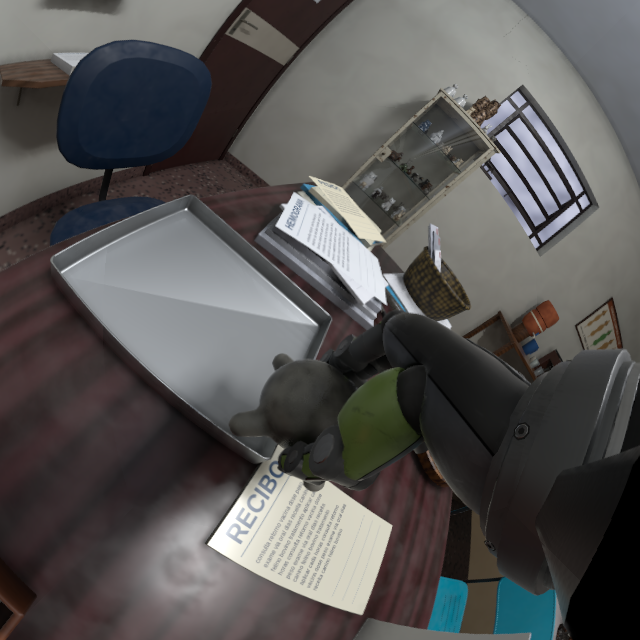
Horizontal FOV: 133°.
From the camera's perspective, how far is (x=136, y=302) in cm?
20.5

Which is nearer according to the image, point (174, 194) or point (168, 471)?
point (168, 471)

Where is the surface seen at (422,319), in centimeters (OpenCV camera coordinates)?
(4.4, 0.0, 11.3)

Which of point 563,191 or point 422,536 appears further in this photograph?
point 563,191

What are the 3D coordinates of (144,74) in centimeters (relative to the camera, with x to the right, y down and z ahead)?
(-36.1, -50.5, 32.3)

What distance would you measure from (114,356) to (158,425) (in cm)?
6.3

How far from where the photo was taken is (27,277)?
0.136 meters

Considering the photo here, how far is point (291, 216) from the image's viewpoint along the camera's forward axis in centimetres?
38.8

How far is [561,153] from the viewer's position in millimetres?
1317

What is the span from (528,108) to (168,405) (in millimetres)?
2623

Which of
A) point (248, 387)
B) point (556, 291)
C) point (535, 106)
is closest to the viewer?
point (248, 387)

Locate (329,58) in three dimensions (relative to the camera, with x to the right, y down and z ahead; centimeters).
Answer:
(7.0, -192.6, 138.9)

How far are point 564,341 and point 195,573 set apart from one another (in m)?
3.245

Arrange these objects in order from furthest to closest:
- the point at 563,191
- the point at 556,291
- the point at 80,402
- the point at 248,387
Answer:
the point at 556,291 → the point at 563,191 → the point at 248,387 → the point at 80,402

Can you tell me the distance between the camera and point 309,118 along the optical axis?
1715 millimetres

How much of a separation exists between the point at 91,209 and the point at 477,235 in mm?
2317

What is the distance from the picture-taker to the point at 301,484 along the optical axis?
210 millimetres

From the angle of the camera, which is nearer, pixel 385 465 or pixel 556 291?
pixel 385 465

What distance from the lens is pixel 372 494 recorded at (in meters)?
0.256

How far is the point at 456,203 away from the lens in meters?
1.791

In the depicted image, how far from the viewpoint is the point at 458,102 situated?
3.828 ft

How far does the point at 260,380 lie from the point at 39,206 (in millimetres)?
1423

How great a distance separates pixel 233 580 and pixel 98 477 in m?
0.119
